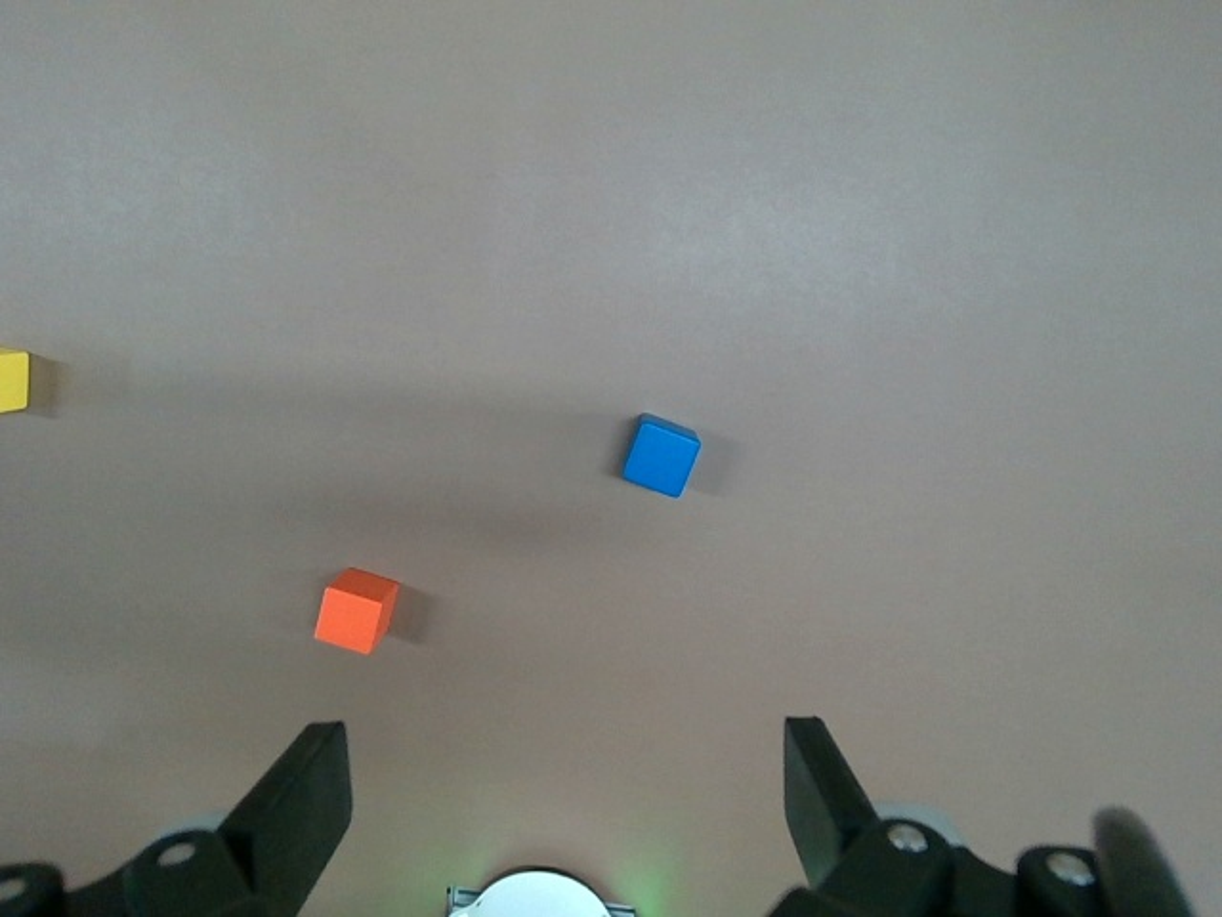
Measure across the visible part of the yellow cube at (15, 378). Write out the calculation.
Real size ≈ 4.9 cm
Edges: (15, 352), (15, 409)
Apparent size = 409 - 352 = 57 px
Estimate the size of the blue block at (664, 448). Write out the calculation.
Real size ≈ 5.5 cm
Edges: (651, 489), (672, 424)
Apparent size = √((672 - 651)² + (489 - 424)²) = 68 px
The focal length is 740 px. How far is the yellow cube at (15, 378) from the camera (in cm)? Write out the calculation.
Distance = focal length · real size / apparent size = 740 · 4.9 / 57 = 63.6 cm
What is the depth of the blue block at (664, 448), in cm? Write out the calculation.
Distance = focal length · real size / apparent size = 740 · 5.5 / 68 = 59.9 cm
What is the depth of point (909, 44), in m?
0.561
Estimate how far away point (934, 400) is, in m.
0.616
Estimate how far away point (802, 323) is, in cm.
60.7
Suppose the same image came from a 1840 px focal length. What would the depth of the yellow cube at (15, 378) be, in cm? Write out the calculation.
Distance = focal length · real size / apparent size = 1840 · 4.9 / 57 = 158.2 cm
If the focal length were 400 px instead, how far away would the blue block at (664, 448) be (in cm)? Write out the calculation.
Distance = focal length · real size / apparent size = 400 · 5.5 / 68 = 32.4 cm
